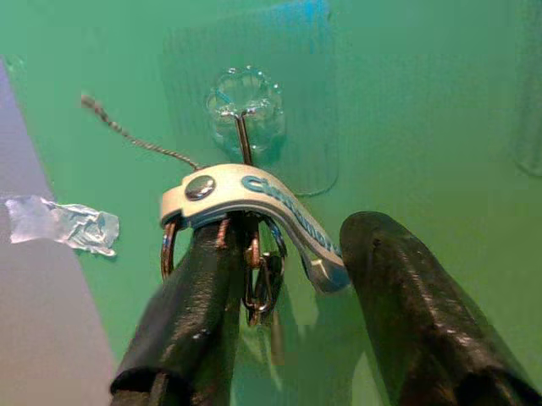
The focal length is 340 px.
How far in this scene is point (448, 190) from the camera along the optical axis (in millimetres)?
100

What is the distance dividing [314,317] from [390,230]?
56 mm

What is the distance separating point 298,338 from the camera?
13.3cm

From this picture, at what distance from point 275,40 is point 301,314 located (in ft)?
0.306

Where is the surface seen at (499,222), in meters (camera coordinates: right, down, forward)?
(0.067, 0.007, 0.100)

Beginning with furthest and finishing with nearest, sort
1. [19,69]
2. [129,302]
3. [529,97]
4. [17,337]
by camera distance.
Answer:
[17,337], [129,302], [19,69], [529,97]

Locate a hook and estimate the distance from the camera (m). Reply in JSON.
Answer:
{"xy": [243, 127], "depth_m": 0.106}

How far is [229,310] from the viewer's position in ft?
0.221

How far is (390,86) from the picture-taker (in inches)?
3.69

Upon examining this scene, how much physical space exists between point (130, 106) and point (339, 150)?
71 millimetres

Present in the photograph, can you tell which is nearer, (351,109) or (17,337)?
(351,109)

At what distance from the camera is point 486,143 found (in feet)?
0.307

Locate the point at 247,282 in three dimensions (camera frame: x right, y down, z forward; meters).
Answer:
(-0.007, 0.023, 0.095)

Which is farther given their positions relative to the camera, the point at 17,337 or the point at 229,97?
the point at 17,337

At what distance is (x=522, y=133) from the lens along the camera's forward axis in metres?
0.091

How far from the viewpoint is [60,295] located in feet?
0.560

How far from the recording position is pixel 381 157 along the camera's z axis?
0.101m

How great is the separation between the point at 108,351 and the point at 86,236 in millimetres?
69
